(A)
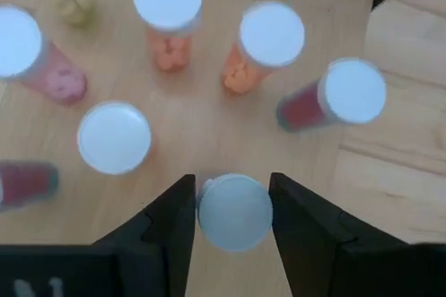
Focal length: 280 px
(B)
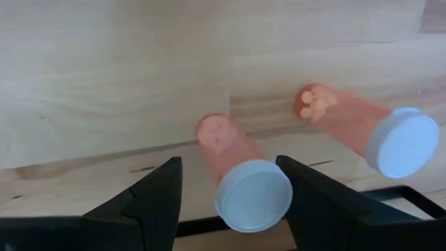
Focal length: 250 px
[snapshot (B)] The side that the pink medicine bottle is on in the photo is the right.
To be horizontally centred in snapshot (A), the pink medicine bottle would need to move right.
